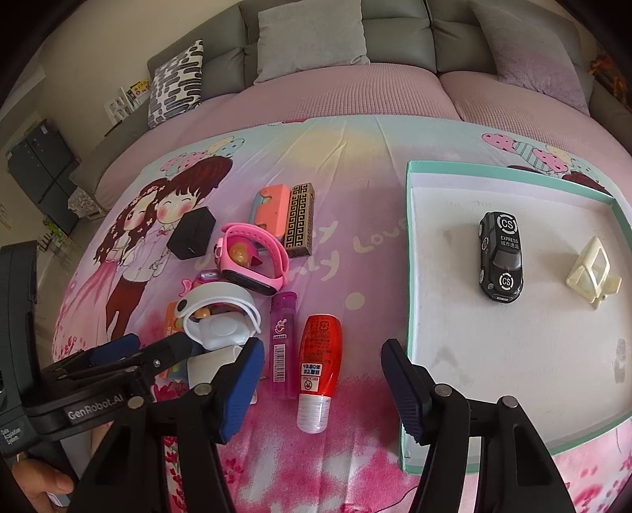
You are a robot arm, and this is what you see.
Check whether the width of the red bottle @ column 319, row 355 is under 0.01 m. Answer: no
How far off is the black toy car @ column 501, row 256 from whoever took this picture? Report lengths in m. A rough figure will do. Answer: around 0.13 m
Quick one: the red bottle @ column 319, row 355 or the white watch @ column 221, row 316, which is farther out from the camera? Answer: the white watch
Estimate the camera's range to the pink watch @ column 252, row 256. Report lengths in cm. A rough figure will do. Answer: around 19 cm
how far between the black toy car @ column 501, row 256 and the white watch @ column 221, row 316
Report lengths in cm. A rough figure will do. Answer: around 20 cm
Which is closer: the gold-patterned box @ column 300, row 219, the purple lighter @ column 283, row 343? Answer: the purple lighter
